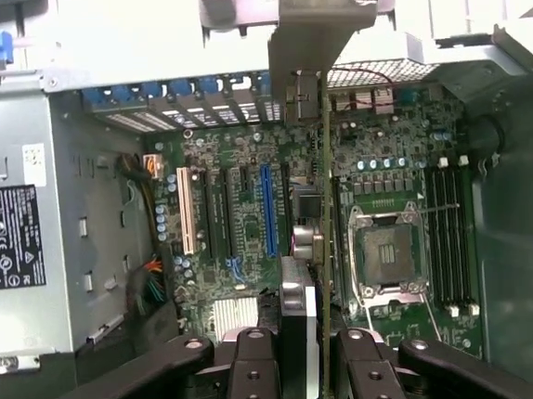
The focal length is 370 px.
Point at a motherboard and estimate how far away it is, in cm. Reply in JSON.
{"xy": [239, 189], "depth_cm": 37.1}
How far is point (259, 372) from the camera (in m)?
0.085
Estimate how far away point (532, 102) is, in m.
0.262
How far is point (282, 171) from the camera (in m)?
0.365
